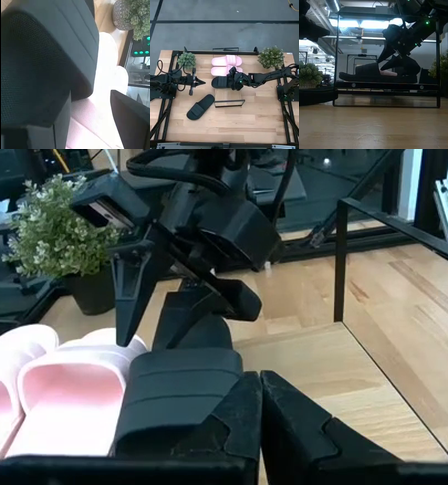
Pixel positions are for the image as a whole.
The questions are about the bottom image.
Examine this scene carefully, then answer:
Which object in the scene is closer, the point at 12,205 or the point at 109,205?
the point at 109,205

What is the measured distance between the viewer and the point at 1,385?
0.291m

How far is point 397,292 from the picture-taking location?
0.546 meters

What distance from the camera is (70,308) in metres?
0.662

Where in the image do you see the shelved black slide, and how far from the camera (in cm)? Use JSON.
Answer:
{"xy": [179, 387], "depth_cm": 25.5}

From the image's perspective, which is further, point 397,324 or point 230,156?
point 397,324

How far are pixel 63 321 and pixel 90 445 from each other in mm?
411

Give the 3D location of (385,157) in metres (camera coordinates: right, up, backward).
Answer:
(0.278, 0.275, -0.615)

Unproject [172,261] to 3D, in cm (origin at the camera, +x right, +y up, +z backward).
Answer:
(-4.1, 4.5, -28.9)

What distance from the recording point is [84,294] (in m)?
0.590

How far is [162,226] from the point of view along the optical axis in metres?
0.277

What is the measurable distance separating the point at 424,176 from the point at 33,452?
2.361ft

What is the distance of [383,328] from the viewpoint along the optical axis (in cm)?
46.5

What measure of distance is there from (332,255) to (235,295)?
0.440 m

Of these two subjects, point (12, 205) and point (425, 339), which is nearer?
point (425, 339)

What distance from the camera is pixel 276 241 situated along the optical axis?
0.946 ft

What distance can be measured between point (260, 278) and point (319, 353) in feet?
1.038

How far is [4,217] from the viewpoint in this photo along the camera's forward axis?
6.319 ft
